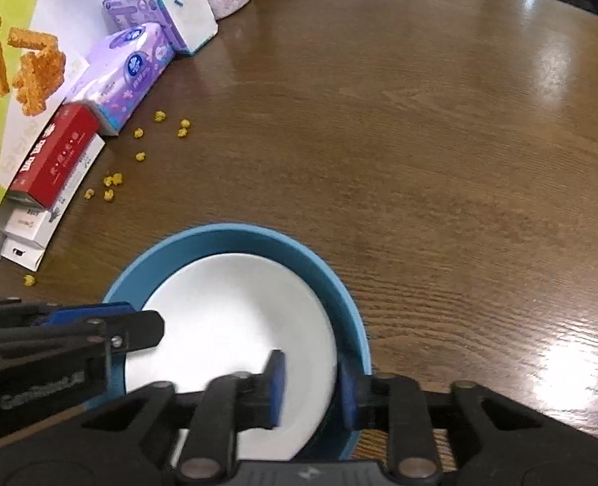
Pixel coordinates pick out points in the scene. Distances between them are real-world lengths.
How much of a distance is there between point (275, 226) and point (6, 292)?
0.998 feet

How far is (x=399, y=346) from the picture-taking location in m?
0.214

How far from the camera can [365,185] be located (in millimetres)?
271

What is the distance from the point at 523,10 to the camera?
0.366m

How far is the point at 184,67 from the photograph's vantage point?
0.395 metres

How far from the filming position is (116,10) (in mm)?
368

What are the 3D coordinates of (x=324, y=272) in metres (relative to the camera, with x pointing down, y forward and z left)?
(0.012, 0.150, -0.010)

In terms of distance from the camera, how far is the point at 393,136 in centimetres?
28.8

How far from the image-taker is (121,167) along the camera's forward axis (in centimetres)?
33.5

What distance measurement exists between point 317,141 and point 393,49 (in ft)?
0.505

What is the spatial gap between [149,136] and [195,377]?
0.894 feet

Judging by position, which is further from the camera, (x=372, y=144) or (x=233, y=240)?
(x=372, y=144)

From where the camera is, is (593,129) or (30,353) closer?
(30,353)

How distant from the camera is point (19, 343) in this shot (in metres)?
0.082

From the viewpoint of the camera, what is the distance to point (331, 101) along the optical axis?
319 mm

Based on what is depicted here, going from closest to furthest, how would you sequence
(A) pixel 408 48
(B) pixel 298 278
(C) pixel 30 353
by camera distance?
(C) pixel 30 353, (B) pixel 298 278, (A) pixel 408 48

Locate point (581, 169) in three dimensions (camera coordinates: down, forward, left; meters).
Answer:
(-0.069, 0.245, -0.239)

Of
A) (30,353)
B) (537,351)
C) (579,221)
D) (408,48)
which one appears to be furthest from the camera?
(408,48)

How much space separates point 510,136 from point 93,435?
0.333m

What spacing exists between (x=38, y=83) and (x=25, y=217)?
137 mm

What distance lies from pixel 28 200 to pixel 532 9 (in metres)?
0.658

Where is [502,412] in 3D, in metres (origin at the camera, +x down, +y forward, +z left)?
(0.038, 0.069, -0.047)

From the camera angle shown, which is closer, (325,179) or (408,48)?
(325,179)
